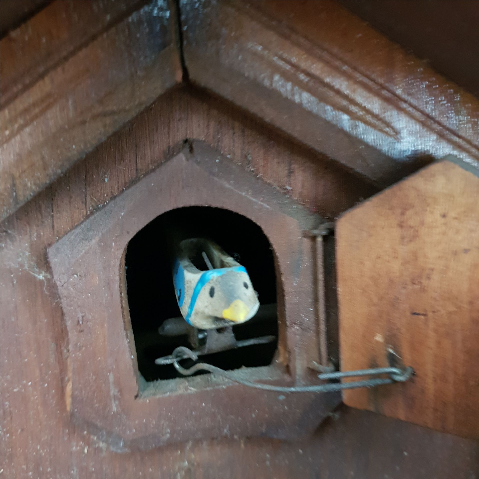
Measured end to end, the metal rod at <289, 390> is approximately 0.045 meters.
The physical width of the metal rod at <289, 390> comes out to 0.001 meters.
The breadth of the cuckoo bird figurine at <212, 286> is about 0.014 meters.
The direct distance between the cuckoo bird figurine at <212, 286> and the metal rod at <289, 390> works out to 0.025 meters.
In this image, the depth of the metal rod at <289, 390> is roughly 0.099 meters.
